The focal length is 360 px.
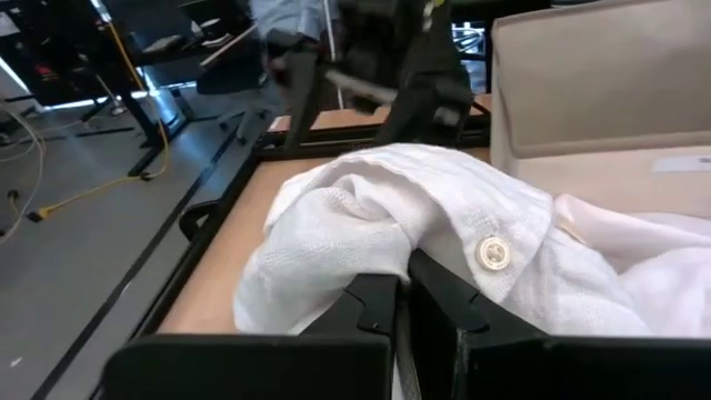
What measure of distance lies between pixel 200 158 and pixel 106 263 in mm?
1082

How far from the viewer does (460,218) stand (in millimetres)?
103

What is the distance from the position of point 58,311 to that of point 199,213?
201.2 cm

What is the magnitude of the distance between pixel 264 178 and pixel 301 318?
62.3 cm

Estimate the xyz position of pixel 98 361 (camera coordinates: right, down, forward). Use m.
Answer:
(-1.211, 0.736, 1.654)

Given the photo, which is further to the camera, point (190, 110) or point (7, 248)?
point (190, 110)

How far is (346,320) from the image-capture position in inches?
2.52

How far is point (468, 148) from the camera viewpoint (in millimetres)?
633

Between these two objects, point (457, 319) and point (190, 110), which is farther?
point (190, 110)

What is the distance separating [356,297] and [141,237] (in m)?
2.638

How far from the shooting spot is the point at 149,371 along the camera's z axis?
3.6 centimetres

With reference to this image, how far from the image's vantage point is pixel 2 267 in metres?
2.380

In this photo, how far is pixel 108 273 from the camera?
6.887 feet

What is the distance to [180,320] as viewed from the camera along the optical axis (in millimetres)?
487

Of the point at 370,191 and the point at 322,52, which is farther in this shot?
the point at 322,52

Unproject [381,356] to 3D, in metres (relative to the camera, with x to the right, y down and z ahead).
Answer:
(0.002, 0.015, 0.035)

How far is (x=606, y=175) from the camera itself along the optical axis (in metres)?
0.274

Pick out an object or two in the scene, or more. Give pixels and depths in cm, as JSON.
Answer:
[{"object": "shirt button", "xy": [492, 255], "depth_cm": 10.4}]
